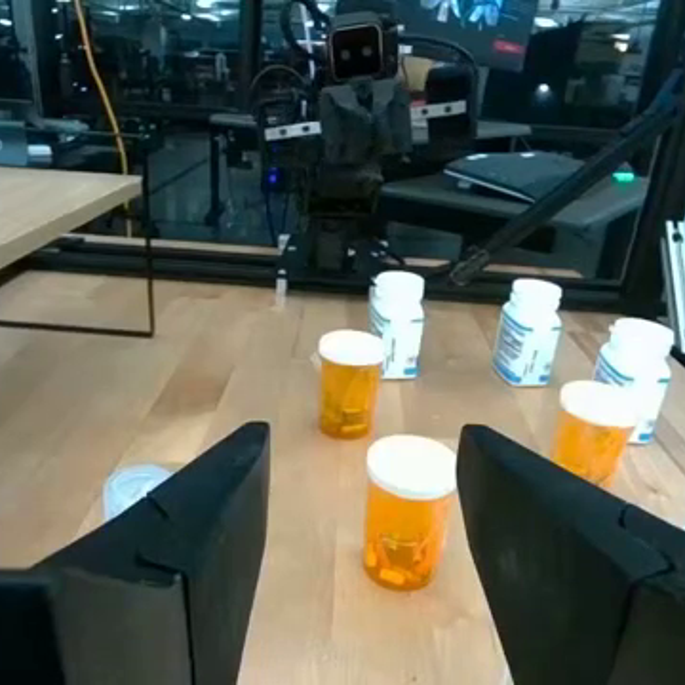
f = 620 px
<question>Looking through the gripper camera, what's the vertical distance between the gripper's aim line and the orange bottle?
1) down by 11.5 centimetres
2) up by 11.5 centimetres</question>
<answer>1</answer>
<question>Sideways, where's the orange bottle compared to the fingertips?
1) left by 3.6 centimetres
2) right by 3.6 centimetres</question>
<answer>2</answer>
<question>What's the distance from my viewpoint to the orange bottle?
1) 29.0 centimetres
2) 45.3 centimetres</question>
<answer>1</answer>
